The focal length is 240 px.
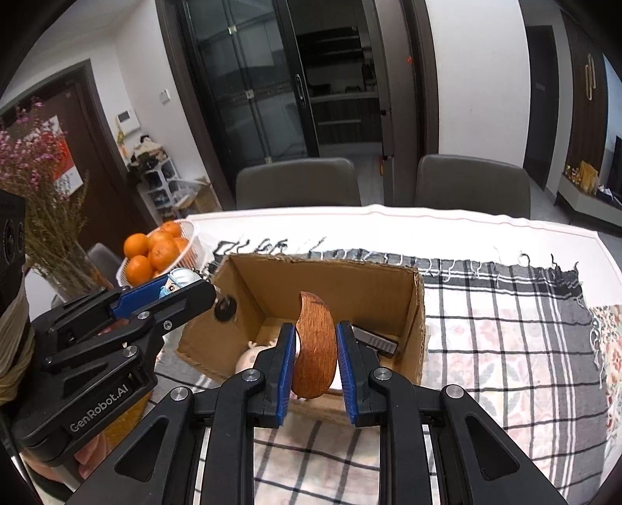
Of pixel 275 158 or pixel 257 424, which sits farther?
pixel 275 158

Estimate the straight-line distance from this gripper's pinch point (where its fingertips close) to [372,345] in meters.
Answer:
0.187

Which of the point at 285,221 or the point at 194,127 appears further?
the point at 194,127

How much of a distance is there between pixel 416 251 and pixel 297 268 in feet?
0.935

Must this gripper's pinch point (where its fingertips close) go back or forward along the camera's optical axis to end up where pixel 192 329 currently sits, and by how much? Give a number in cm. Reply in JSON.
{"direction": "forward", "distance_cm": 10.3}

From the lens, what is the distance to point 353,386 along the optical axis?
7.4 cm

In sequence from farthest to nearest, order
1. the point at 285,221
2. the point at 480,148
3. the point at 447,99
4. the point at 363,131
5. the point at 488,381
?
the point at 363,131 → the point at 480,148 → the point at 447,99 → the point at 285,221 → the point at 488,381

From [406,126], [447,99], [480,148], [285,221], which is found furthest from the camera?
[406,126]

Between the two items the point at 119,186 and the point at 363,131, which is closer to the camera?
the point at 119,186

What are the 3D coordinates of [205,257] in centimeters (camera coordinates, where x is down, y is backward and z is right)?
(-2.6, -56.1, -27.4)

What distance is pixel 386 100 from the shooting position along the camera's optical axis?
3.835ft

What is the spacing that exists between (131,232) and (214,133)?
1018 mm

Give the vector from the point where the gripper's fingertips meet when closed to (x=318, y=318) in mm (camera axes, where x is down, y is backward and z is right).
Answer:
(-12, 15, 1)

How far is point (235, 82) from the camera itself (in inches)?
44.18

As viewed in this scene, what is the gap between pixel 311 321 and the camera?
0.113m

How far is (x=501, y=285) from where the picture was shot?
34.4 cm

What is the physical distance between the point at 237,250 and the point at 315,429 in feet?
1.410

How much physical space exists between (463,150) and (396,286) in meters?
1.286

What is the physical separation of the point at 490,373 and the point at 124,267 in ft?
2.680

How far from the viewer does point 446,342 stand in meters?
0.305

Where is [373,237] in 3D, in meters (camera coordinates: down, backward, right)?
(-0.065, -0.499, 0.126)

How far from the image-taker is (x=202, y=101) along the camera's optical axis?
4.057ft

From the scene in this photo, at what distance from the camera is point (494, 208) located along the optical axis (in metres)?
0.506

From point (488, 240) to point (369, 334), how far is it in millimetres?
370

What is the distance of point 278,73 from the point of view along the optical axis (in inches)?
41.49

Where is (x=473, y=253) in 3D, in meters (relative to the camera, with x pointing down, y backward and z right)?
(-0.028, -0.412, 0.325)

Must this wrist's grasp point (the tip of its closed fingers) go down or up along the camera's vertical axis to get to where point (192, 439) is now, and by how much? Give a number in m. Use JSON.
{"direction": "down", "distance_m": 0.018}
